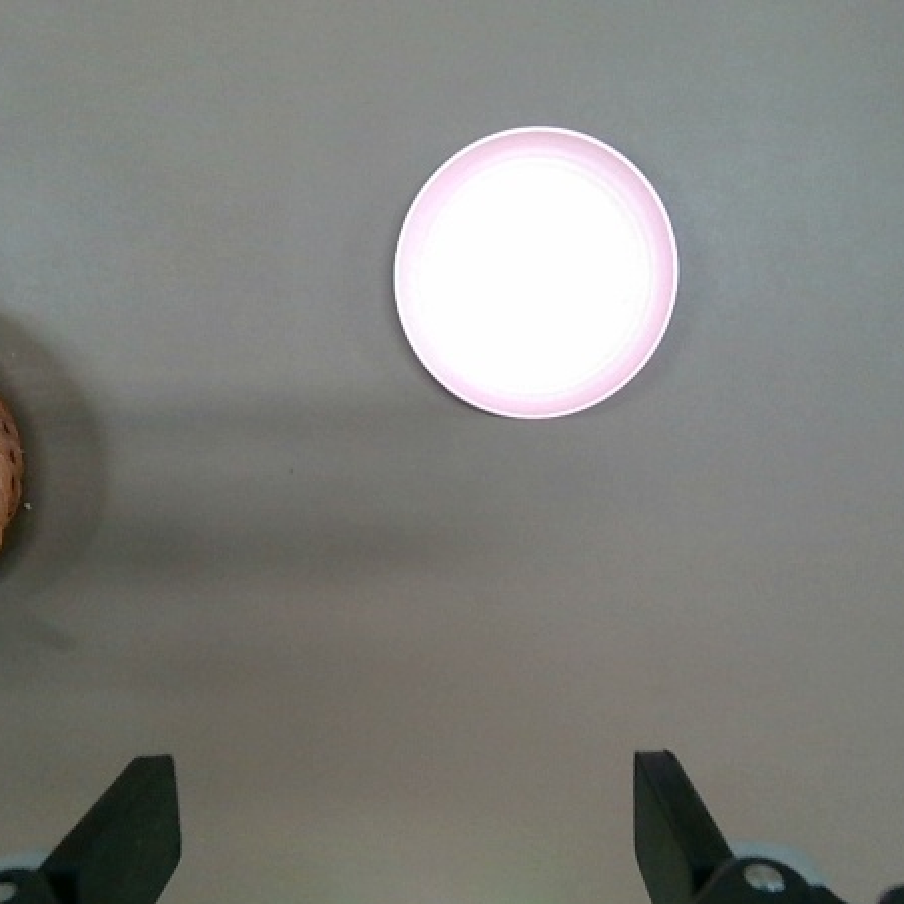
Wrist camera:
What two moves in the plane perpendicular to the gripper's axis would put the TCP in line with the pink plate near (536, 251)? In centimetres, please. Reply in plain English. To line the gripper up with the pink plate near (536, 251) in its own frame, it should move 7.0 cm to the right and 17.8 cm up.
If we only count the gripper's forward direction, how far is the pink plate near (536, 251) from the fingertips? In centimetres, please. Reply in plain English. Counting only the direction the gripper points, the pink plate is ahead of the jaw tips by 40.5 cm.
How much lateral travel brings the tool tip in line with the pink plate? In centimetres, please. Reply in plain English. The lateral offset of the pink plate from the gripper fingertips is 7.0 cm to the right.
